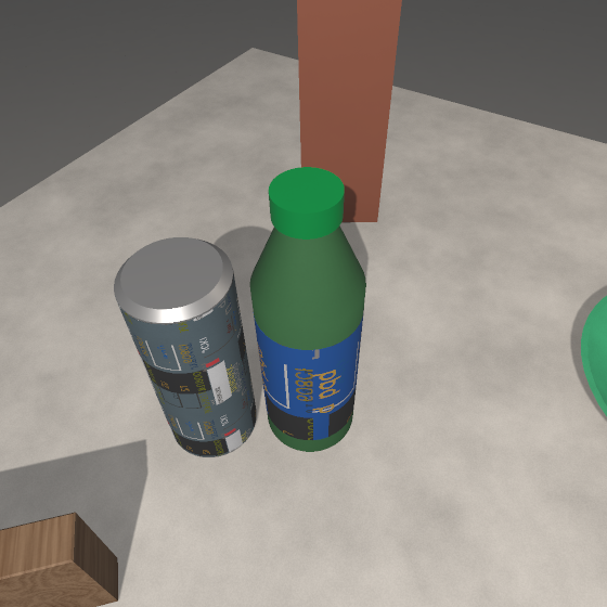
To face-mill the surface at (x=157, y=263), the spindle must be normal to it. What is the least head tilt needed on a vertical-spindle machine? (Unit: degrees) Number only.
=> 0
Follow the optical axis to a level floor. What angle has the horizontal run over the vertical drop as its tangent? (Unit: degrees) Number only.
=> 41
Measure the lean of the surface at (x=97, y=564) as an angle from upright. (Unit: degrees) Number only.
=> 0
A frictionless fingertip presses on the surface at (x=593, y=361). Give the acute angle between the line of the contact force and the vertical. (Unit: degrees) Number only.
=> 28
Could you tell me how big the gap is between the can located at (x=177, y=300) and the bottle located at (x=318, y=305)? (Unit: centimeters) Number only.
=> 0.7
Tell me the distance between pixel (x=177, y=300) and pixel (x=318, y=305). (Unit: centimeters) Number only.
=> 6.0
